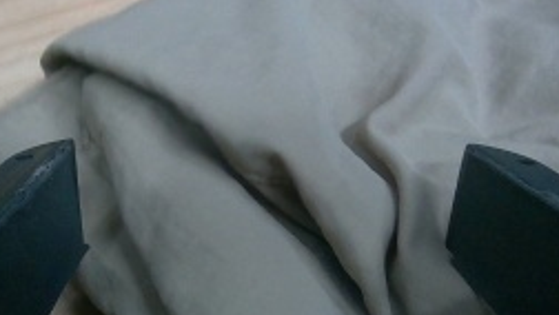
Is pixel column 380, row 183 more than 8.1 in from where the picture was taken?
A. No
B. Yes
A
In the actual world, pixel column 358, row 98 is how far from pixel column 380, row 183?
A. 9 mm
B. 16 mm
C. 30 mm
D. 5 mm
C
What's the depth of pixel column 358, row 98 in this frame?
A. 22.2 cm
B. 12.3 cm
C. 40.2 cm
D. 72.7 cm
B
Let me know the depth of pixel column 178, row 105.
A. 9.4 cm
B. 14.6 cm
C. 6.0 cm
A
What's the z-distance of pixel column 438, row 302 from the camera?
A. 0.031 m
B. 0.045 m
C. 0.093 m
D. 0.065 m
C
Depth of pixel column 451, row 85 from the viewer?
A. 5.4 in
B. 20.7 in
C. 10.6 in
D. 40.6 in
A
